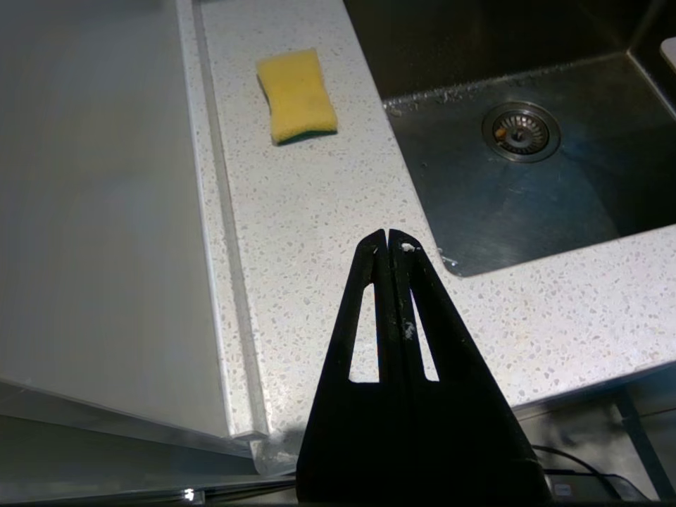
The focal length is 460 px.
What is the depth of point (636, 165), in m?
0.673
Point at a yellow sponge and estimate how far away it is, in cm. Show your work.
Pixel: (289, 72)
Edge pixels: (268, 102), (324, 89)
Size in the image = sqrt((324 - 268)**2 + (102 - 89)**2) = 57 px
True size ~ 4.7 cm
Distance = focal length * true size / size in the image = 460 * 4.7 / 57 = 37.9 cm
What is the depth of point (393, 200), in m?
0.350
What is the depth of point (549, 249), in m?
0.621
